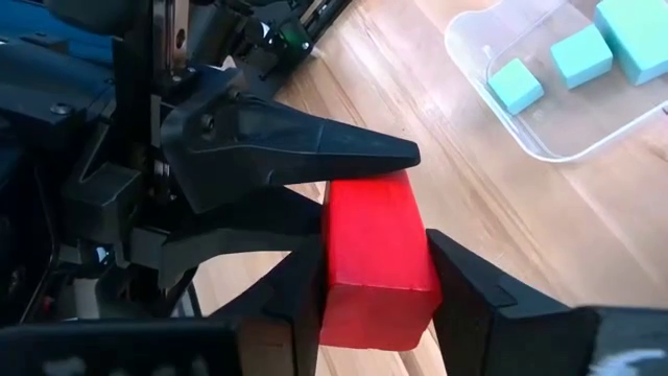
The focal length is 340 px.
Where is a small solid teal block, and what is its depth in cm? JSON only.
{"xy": [516, 87], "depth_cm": 26.4}
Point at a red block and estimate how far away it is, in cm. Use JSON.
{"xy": [383, 296], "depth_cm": 8.2}
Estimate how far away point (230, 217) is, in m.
0.13
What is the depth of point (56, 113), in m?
0.09
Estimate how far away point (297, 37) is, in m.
0.42
